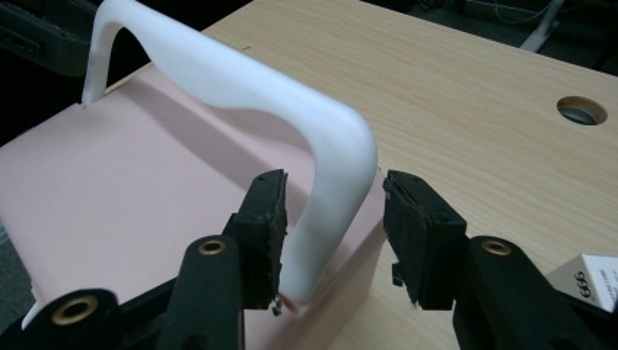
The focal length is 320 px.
Which is closest to the camera between the handle seen at (331, 212) and the small white carton seen at (588, 276)?
A) the handle
B) the small white carton
A)
Depth reading at the point at (534, 45)?
A) 55.1 inches
B) 35.6 inches
A)
Work out how far the point at (487, 85) is from the camera's viewpoint.
A) 7.9 inches
B) 11.3 inches
C) 16.1 inches
C)
Quick one: depth of the point at (66, 282)?
A) 5.8 inches
B) 10.6 inches
C) 3.1 inches
A)
how far away is the point at (232, 43) from the camera in this shot
A) 20.4 inches
B) 11.8 inches
A)
What's the z-distance of the point at (419, 89) from the camera?
A) 35.7 inches
B) 16.3 inches
C) 11.1 inches
D) 24.1 inches
B)
